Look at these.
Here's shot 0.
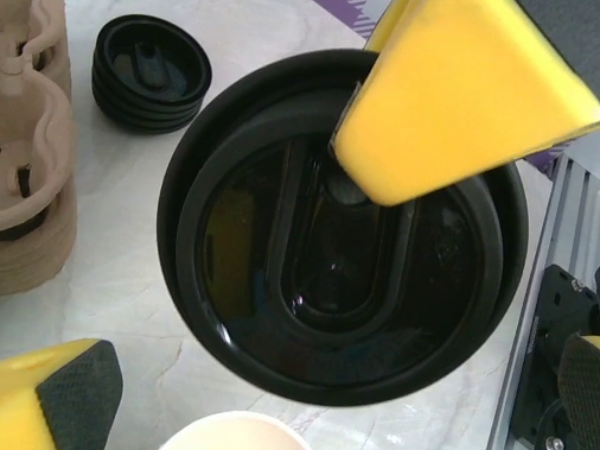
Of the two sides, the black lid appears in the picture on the left.
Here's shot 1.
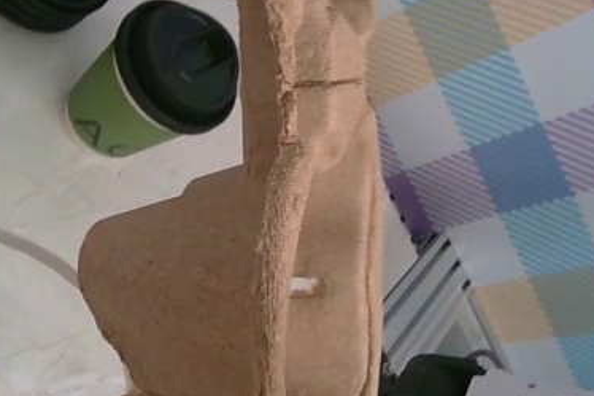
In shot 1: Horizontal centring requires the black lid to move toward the right.
